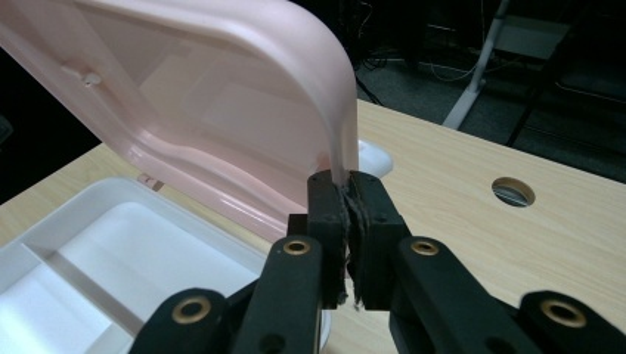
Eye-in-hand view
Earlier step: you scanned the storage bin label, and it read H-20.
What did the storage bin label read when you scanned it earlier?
It read H-20.
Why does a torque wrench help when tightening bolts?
It lets the user tighten a bolt to a set torque, so it is neither too loose nor too tight.
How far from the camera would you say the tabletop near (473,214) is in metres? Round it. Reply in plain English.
It's roughly 0.38 m from the lens.
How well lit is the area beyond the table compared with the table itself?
Much darker
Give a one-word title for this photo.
Gripper
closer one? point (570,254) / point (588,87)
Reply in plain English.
Point (570,254) is in front.
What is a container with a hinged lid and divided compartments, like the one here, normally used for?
It is normally used for storing items and keeping them sorted.
